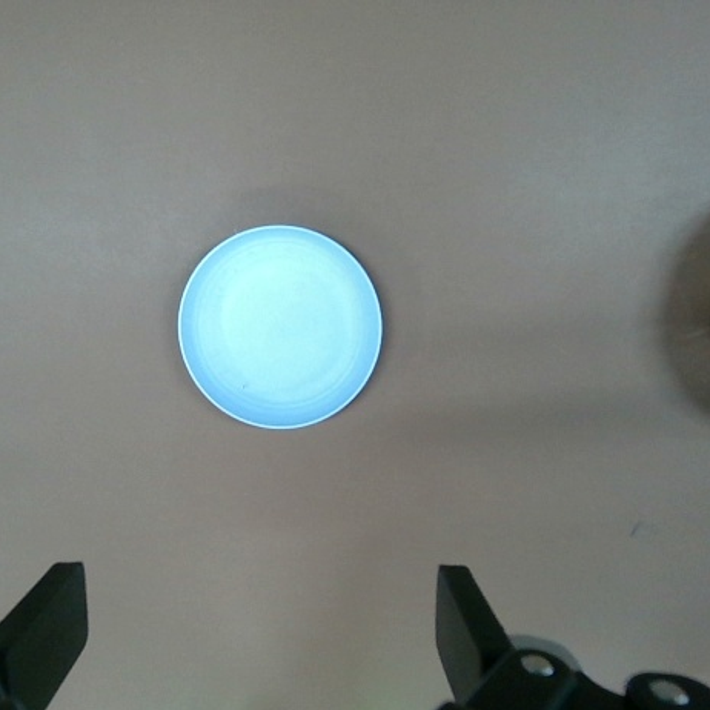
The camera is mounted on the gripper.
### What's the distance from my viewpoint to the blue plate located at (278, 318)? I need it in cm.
59.7 centimetres

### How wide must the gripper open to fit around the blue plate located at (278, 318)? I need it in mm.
199 millimetres

